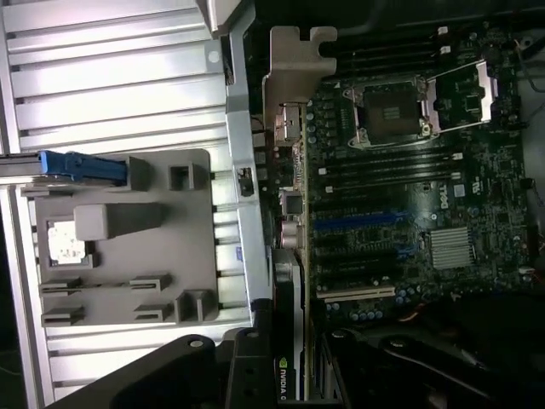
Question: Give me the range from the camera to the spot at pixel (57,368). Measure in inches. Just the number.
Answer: 16.8

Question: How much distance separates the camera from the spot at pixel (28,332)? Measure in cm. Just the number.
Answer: 42.3

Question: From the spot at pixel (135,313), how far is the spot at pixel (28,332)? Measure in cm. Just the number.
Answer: 15.7

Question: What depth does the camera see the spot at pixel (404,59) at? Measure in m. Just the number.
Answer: 0.376

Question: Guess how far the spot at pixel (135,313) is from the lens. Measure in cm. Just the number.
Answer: 39.4

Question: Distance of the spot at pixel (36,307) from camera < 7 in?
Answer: No

